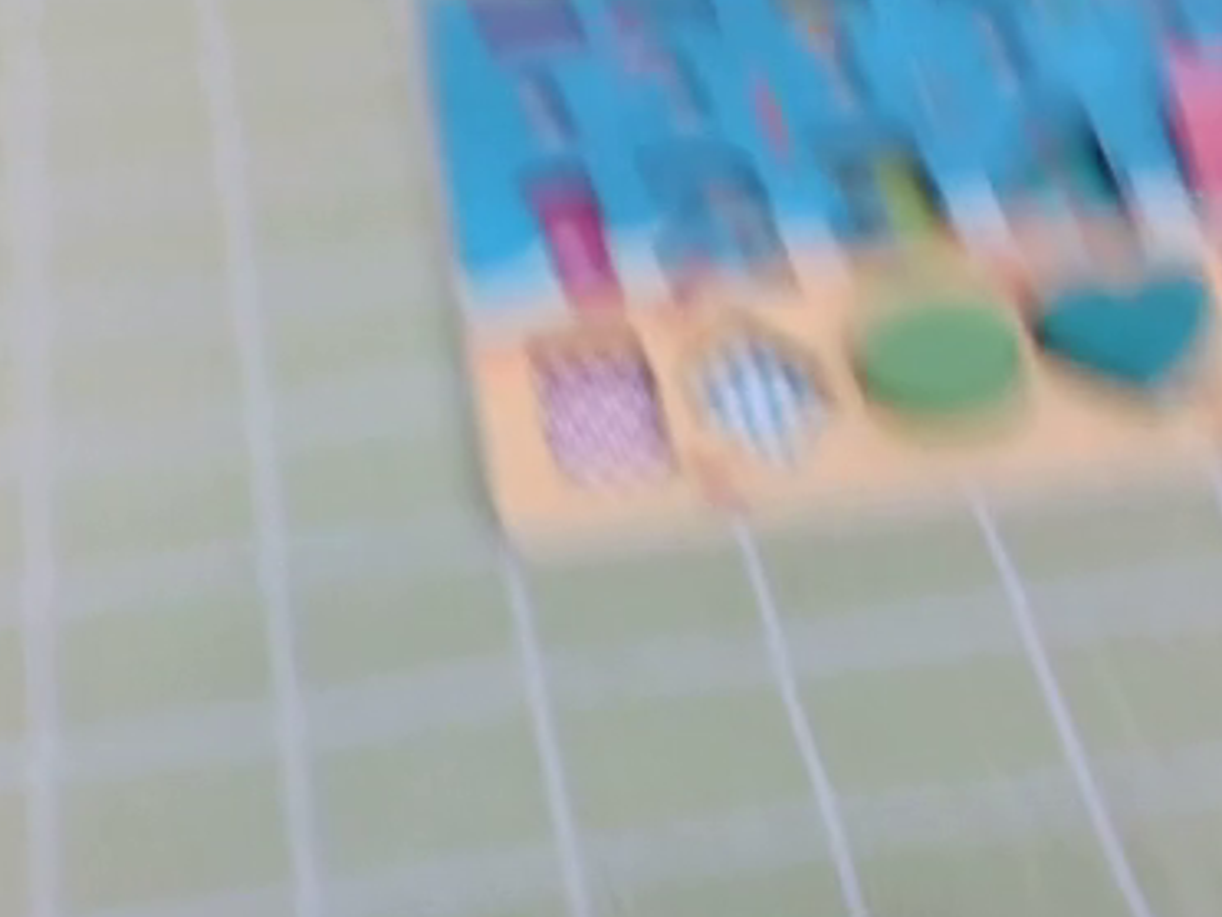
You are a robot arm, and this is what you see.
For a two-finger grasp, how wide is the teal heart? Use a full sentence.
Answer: The width of the teal heart is 0.032 meters.
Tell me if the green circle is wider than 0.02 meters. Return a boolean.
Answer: true
